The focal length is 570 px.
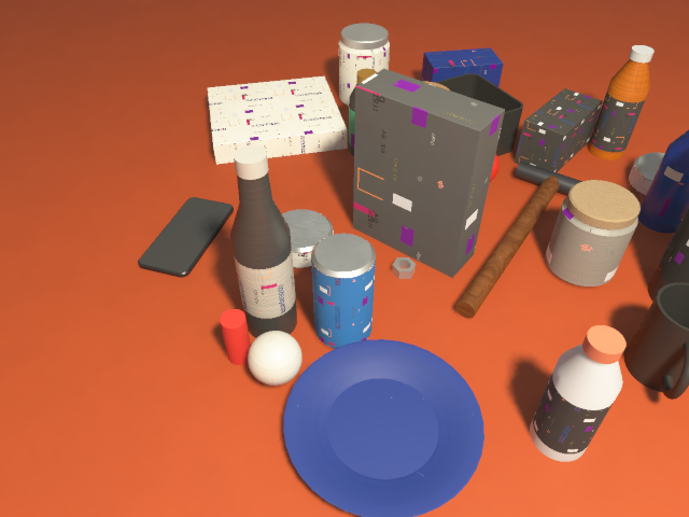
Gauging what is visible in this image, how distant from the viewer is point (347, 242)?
0.59 metres

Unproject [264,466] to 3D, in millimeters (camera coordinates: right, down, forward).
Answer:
(-76, 198, 546)

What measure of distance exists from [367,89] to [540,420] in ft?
1.28

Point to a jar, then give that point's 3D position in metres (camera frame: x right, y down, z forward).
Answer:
(592,233), at (0.283, -0.029, 0.656)

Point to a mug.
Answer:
[663, 344]

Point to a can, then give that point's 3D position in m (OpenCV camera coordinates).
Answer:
(342, 289), at (-0.002, 0.031, 0.573)

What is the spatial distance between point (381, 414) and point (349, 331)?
9.4 cm

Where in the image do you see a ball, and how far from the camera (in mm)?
(275,358), 575 mm

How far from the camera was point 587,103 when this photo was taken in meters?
0.90

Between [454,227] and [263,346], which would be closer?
[263,346]

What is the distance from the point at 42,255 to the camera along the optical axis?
2.483 ft

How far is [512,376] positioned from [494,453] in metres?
0.10

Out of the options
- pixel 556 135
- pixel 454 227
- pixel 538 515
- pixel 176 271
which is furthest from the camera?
pixel 556 135

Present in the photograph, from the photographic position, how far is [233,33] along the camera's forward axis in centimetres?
127.9

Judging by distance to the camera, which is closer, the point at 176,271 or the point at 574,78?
the point at 176,271

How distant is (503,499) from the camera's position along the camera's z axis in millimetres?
524

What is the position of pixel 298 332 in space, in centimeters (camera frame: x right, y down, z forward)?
(-5.3, 8.5, 66.4)

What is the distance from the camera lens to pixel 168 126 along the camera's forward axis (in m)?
0.99

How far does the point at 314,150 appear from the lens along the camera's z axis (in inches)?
36.65

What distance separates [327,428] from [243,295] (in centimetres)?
16.5

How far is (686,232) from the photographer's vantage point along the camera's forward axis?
63.0cm
